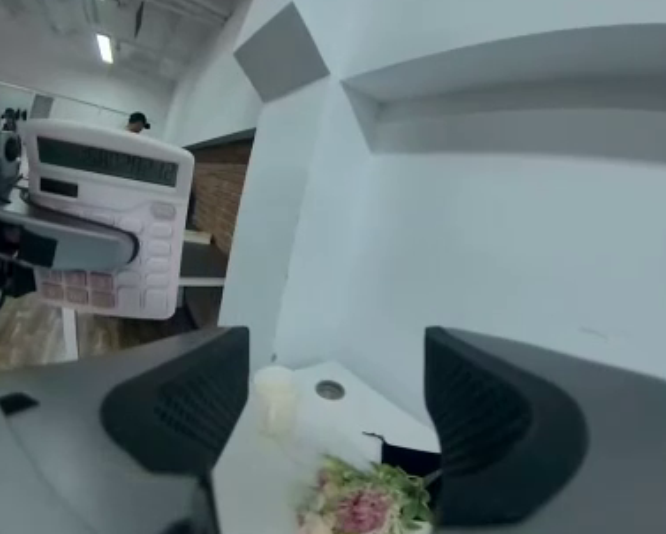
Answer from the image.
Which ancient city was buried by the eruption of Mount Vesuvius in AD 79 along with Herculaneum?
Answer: Pompeii
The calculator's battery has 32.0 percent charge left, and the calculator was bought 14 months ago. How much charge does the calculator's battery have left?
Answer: The calculator's battery has 32.0 percent charge left.
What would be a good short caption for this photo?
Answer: Robot grippers near a white tabletop with flowers
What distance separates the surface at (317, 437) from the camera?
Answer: 478 millimetres
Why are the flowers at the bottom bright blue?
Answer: They aren't blue; they're pink and cream.
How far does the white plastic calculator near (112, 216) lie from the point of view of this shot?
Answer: 143 millimetres
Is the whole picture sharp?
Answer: No, it is rather soft, and the flowers near the bottom look blurred.
